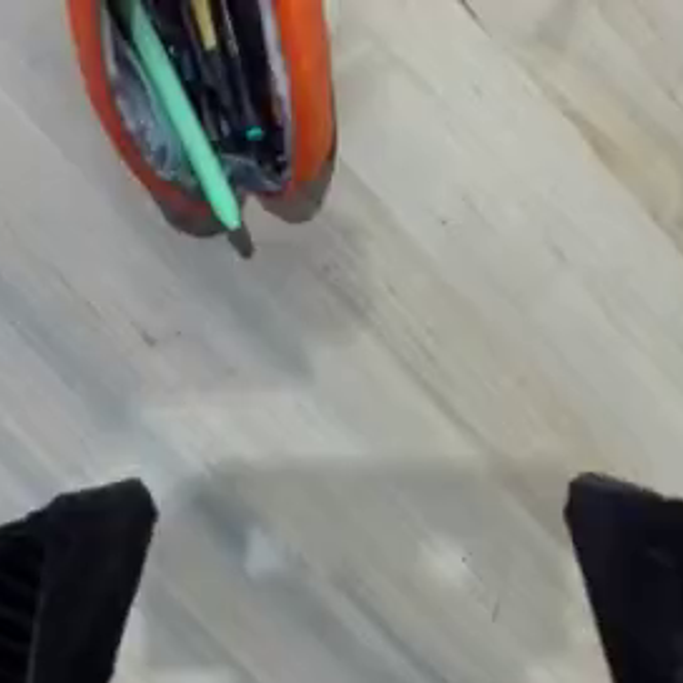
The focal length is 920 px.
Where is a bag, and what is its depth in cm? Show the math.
Position in the image: (290, 101)
Opposite edges: (101, 129), (335, 129)
Apparent size = 335 - 101 = 234 px
Physical size ≈ 8.5 cm
Depth = focal length × physical size / apparent size = 920 × 8.5 / 234 = 33.4 cm
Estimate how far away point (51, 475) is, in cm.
40.6
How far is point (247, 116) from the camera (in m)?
0.362
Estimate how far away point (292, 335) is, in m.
0.416
